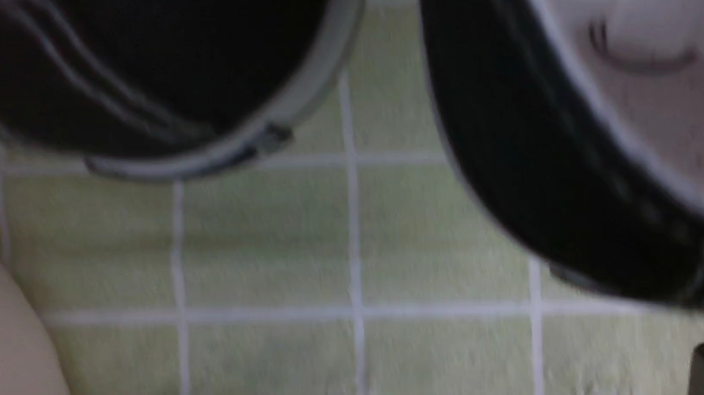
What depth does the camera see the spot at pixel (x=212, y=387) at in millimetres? ~227 millimeters.
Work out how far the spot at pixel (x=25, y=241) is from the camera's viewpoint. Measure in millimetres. ~237 millimeters.
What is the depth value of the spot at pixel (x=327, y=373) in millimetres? ~222 millimeters.
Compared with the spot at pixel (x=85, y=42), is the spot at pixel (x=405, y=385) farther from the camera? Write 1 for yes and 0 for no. 1
